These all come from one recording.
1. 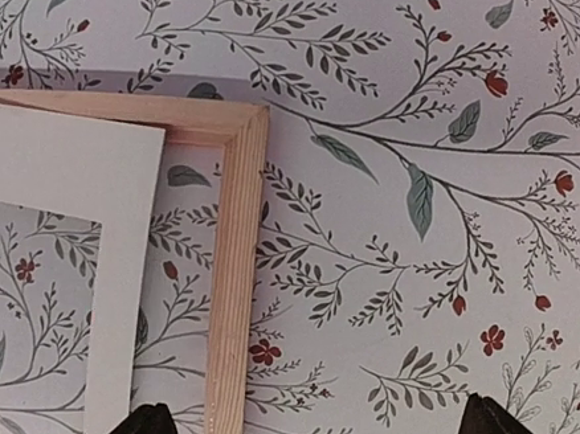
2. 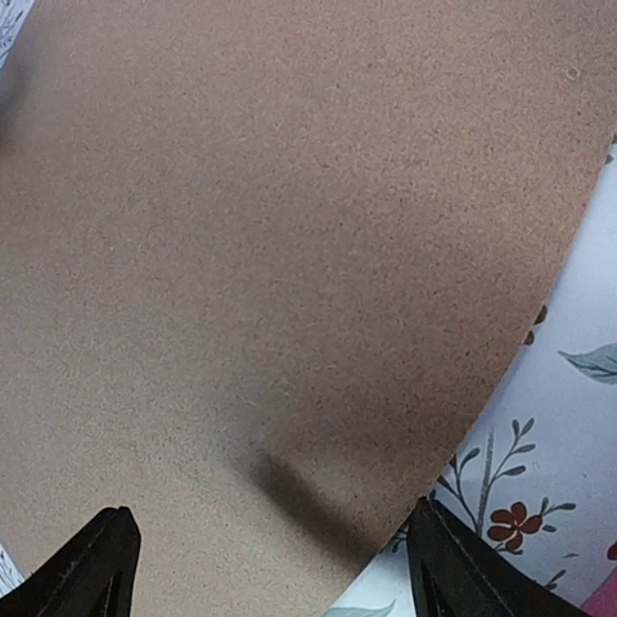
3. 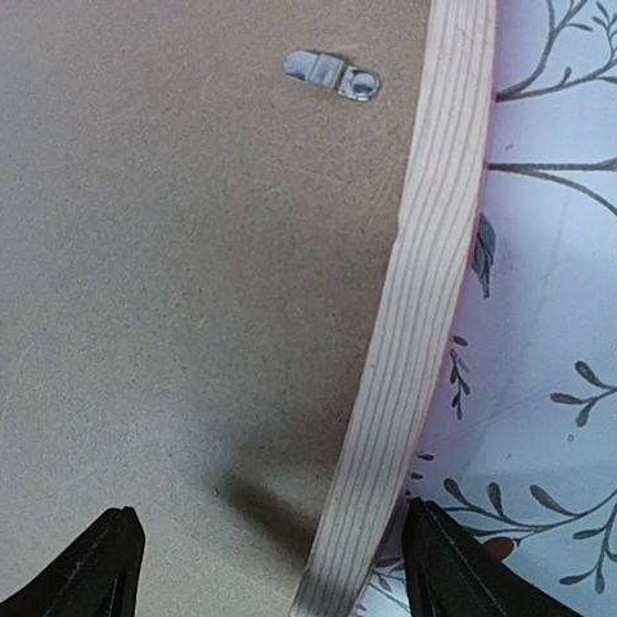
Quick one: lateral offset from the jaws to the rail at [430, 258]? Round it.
right: 3 cm
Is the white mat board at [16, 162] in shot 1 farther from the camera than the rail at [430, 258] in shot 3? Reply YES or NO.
YES
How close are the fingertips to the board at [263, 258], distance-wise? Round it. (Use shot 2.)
7 cm
